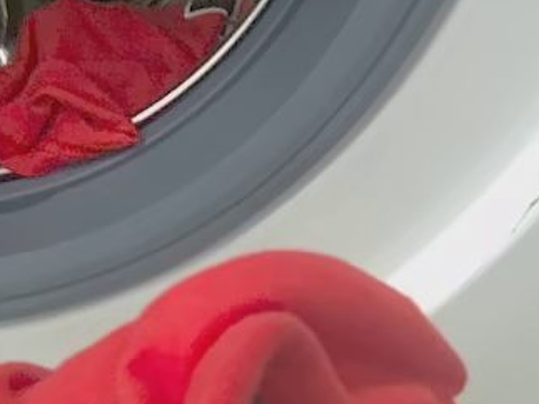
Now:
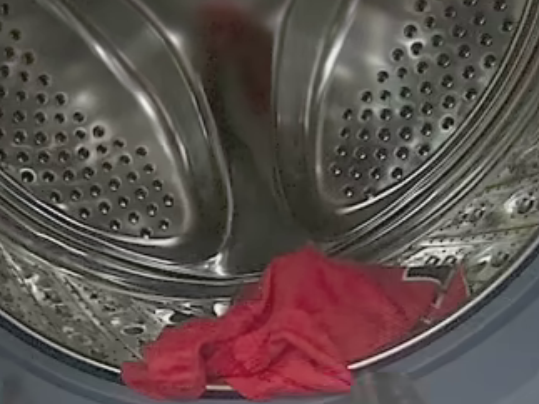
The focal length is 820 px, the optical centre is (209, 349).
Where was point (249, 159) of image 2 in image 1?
out of view
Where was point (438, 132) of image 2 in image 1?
out of view
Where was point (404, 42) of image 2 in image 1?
out of view
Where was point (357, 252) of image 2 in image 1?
[154, 17]
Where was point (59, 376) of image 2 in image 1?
out of view
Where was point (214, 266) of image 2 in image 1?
out of view
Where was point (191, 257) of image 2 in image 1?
out of view
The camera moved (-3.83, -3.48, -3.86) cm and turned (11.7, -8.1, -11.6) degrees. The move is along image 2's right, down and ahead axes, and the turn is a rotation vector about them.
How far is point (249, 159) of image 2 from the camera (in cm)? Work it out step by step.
In image 1: out of view, so can't triangulate
Depth by eye: about 67.3 cm
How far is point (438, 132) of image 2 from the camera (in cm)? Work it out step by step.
In image 1: out of view, so can't triangulate
Depth by eye: about 66.5 cm
